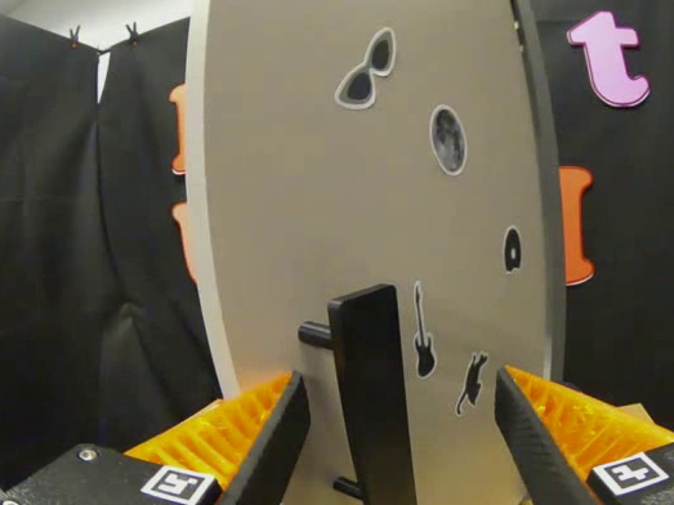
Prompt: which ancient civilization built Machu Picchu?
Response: The Inca

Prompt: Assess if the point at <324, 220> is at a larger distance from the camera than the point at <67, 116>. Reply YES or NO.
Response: NO

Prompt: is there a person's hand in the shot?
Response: No, none visible.

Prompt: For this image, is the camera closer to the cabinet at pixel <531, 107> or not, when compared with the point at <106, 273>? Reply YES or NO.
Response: YES

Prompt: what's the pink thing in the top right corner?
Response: It's a pink letter "t" on the dark backdrop.

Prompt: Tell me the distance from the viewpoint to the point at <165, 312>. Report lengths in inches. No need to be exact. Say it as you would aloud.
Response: forty-nine inches

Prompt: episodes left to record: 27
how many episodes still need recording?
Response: 27 episodes

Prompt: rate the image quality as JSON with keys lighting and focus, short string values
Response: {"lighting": "adequate indoor", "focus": "slightly soft"}

